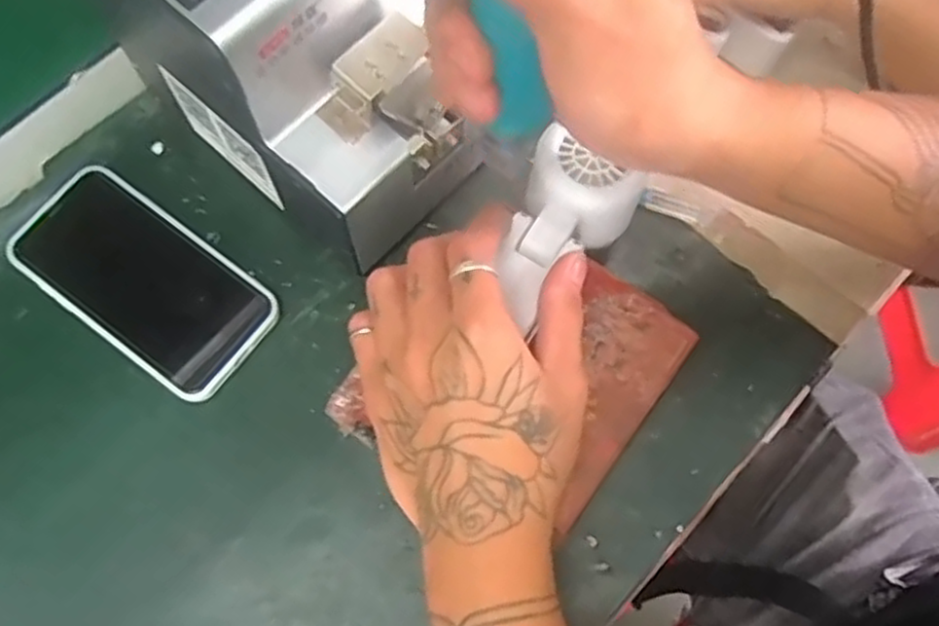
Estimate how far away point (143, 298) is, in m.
0.412
